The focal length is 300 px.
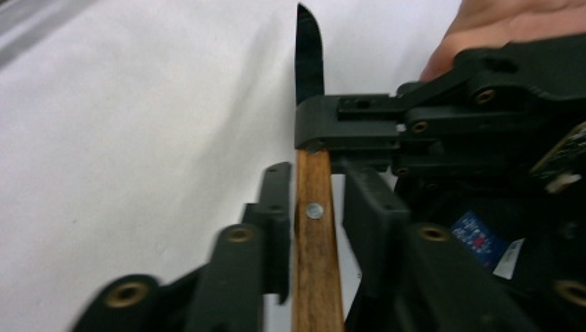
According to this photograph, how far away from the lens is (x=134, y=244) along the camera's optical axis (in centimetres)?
14.3

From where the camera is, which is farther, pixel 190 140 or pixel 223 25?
pixel 223 25

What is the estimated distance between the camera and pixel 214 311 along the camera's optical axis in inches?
1.88

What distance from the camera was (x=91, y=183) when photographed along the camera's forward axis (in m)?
0.14

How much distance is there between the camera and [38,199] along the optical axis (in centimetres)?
13.5

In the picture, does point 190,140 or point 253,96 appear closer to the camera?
point 190,140

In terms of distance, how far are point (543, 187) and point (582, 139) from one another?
0.080 feet

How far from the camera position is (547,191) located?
11.6 cm

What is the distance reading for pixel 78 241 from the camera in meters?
0.14

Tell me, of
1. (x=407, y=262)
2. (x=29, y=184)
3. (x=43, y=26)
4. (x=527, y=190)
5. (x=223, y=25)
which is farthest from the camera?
(x=223, y=25)

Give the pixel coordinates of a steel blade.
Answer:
[310,60]

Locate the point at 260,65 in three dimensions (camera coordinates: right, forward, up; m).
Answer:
(-0.022, 0.200, 0.067)

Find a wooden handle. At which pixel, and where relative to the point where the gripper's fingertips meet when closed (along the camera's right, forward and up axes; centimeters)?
(317,235), offset (-0.3, -3.0, -1.2)

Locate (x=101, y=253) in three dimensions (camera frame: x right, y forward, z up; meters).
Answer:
(-0.088, 0.137, -0.040)

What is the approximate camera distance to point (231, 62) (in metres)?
0.19

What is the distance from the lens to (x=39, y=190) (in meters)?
0.14

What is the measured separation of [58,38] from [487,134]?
0.21 metres

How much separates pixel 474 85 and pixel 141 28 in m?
0.18
